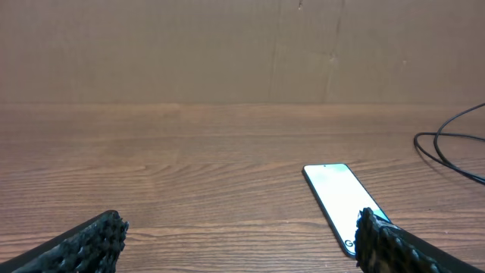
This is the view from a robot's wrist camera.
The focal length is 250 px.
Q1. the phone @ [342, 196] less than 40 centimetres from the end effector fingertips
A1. yes

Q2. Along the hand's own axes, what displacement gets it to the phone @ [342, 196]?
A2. right 13.8 centimetres, then down 15.1 centimetres, then forward 19.7 centimetres

